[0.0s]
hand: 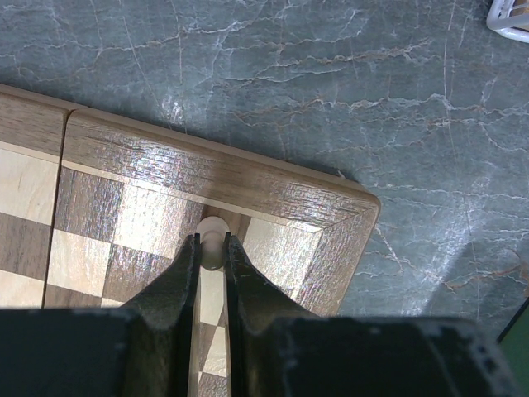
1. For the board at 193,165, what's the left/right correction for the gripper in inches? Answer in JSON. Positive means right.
{"right_in": -0.4}
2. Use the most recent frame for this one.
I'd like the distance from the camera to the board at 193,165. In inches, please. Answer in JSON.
{"result_in": 6.1}
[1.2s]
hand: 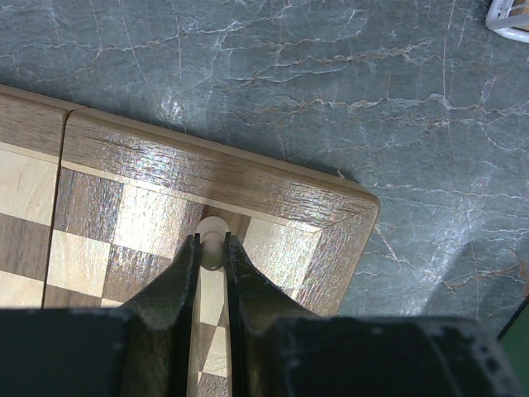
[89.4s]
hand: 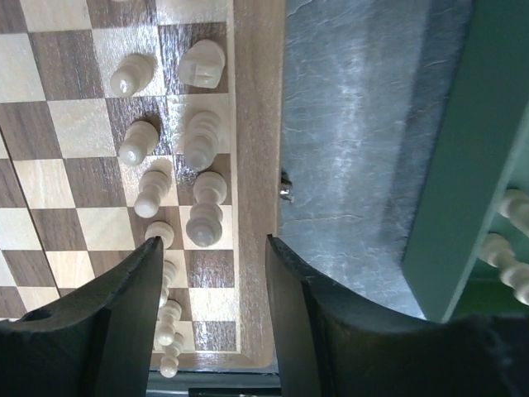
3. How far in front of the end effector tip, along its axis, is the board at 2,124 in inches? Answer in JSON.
{"result_in": 2.6}
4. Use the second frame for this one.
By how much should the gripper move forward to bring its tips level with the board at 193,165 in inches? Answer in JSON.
{"result_in": 1.2}
